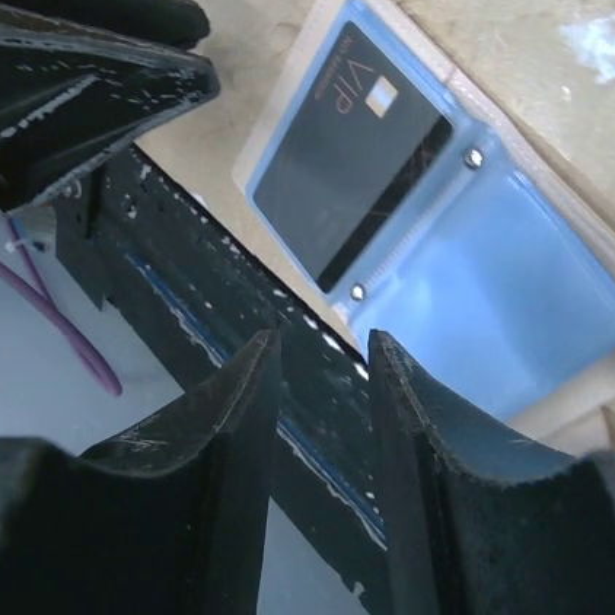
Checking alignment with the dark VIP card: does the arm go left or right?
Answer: right
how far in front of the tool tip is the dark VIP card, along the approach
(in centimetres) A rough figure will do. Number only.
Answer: 8
